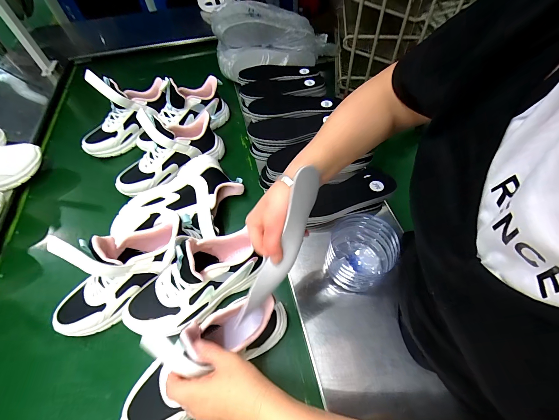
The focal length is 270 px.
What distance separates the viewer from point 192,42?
1081 mm

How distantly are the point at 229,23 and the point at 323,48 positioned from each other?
11.75 inches

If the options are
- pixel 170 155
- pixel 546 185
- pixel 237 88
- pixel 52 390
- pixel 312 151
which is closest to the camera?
pixel 546 185

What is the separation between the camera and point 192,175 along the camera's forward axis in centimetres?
55.0

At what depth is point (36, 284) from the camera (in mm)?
511

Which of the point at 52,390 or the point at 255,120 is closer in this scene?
the point at 52,390

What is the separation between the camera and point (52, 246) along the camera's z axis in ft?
1.195

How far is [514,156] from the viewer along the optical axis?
17.8cm

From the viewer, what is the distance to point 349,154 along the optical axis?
33.4 centimetres

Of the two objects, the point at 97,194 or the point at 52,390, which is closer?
the point at 52,390

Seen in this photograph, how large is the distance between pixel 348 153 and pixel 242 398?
291 millimetres

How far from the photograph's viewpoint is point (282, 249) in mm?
312

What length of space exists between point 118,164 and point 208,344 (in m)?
0.574

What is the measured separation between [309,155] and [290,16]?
2.290ft

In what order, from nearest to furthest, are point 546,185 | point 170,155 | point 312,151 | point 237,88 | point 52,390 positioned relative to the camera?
point 546,185, point 312,151, point 52,390, point 170,155, point 237,88

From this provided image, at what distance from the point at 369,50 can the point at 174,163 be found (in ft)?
4.711

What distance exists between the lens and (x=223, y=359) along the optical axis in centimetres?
29.2

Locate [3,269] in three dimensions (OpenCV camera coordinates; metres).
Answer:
(-0.552, 0.119, 0.534)

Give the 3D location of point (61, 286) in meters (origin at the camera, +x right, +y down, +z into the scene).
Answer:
(-0.409, 0.143, 0.501)

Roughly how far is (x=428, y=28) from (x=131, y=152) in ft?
4.713

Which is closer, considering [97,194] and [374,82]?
[374,82]

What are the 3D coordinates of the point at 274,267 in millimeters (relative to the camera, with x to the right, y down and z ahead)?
(-6, 70, 322)

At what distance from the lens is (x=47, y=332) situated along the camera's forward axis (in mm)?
455
